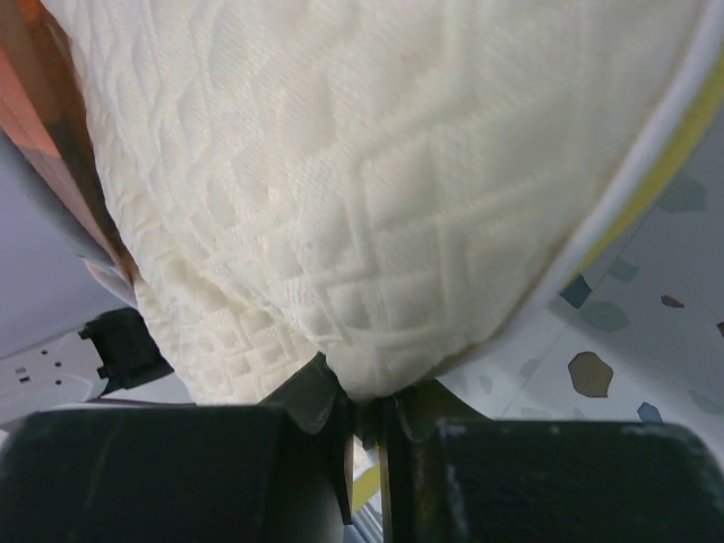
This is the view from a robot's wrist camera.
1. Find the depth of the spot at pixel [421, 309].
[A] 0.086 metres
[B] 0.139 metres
[A]
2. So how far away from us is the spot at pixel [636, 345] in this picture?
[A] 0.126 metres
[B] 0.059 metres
[A]
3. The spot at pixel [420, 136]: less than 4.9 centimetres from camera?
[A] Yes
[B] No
[B]
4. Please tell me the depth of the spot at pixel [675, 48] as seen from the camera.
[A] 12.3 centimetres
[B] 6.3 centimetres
[B]
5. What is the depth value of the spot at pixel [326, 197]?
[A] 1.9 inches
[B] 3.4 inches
[B]
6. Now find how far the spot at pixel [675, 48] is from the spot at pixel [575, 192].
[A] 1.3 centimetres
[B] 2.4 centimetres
[B]
